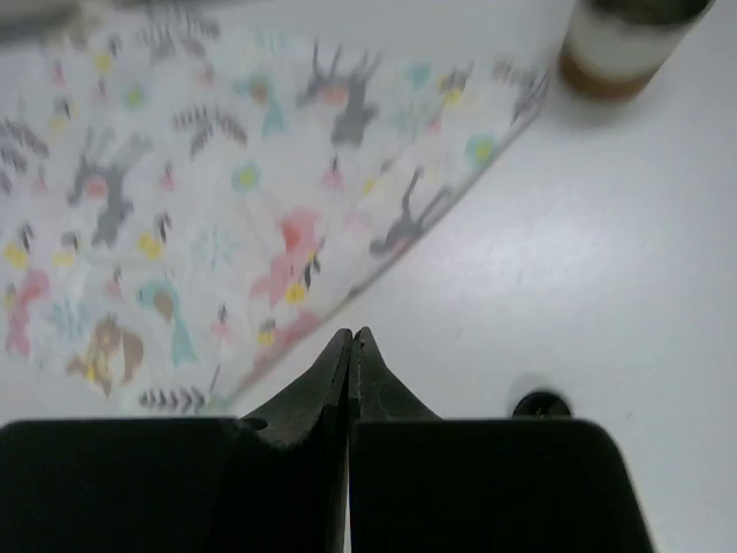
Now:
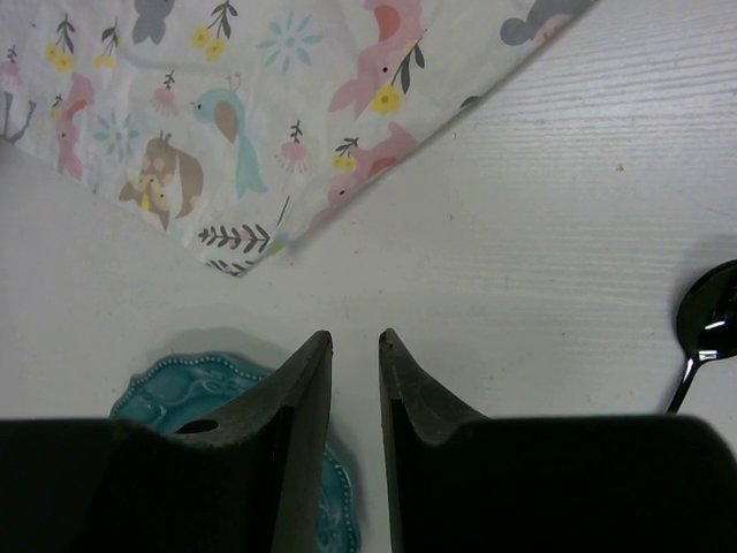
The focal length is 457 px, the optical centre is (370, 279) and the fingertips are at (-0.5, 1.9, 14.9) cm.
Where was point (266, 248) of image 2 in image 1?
[203, 406]
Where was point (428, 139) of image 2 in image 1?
[328, 318]
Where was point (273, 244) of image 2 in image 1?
[209, 403]
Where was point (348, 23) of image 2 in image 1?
[261, 235]
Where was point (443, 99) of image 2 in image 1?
[335, 291]
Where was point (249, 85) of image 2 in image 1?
[182, 278]
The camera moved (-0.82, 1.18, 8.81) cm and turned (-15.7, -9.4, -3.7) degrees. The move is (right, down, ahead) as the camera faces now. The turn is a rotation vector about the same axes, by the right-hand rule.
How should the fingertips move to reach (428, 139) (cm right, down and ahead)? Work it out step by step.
Same point in image 1: (328, 318)
Lens distortion: small
With the camera's turn undone = (328, 318) rotated by (15.7, 9.4, 3.7) degrees = (405, 191)
Disparity in y = 191 - 139 = 52 px
Pixels from centre = 191 - 279 = -88 px
Depth = (focal length * move down - pixels from centre * move ahead) / disparity = (457 * 1.18 - (-88) * 8.81) / 52 = (539.26 - (-775.28)) / 52 = 1314.54 / 52 = 25.3 cm
Right of the camera = (x - centre x) * depth / focal length = (428 - 370) * 25.3 / 457 = 3.2 cm
Down from the camera = (y - centre y) * depth / focal length = (139 - 279) * 25.3 / 457 = -7.8 cm
Offset = (right, down, depth) - fingertips = (3.2, -7.8, 25.3) - (-0.5, 1.9, 14.9) = (3.7, -9.7, 10.4) cm
If I closed now, would that point be between the fingertips? no
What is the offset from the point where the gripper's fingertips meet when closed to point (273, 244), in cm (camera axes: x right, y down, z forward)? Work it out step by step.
Same point in image 1: (209, 403)
Lens distortion: small, but the shift is too small to rely on once the turn is undone
Depth ~ 29.1 cm
Right of the camera = (x - centre x) * depth / focal length = (273 - 370) * 29.1 / 457 = -6.2 cm
Down from the camera = (y - centre y) * depth / focal length = (244 - 279) * 29.1 / 457 = -2.2 cm
Offset = (right, down, depth) - fingertips = (-6.2, -2.2, 29.1) - (-0.5, 1.9, 14.9) = (-5.7, -4.1, 14.2) cm
If I closed now, would that point be between the fingertips? no
